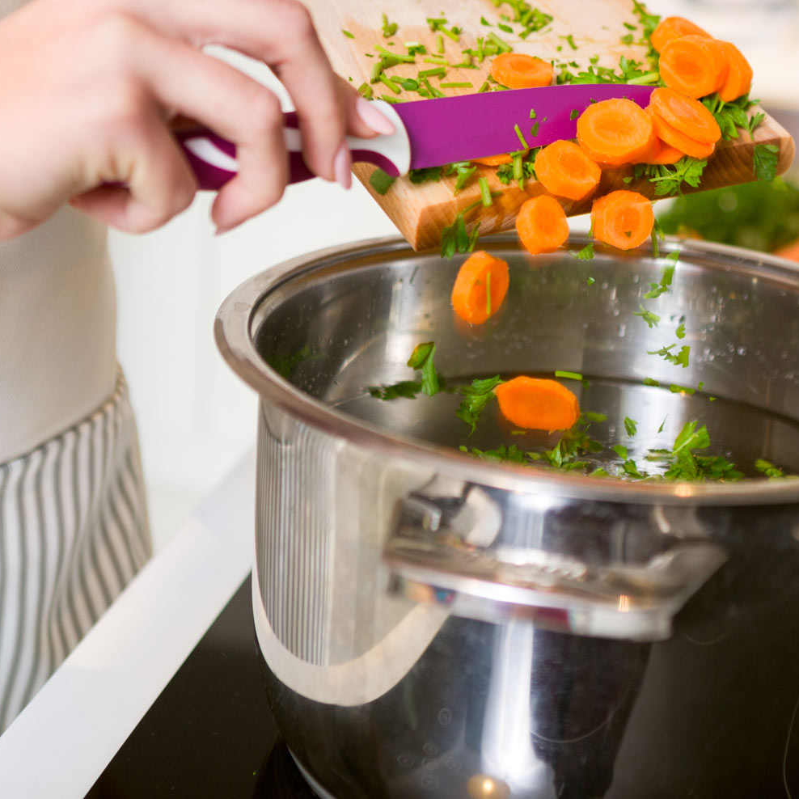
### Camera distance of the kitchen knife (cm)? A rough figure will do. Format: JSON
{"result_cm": 71}

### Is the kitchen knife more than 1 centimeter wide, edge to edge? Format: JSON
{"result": true}

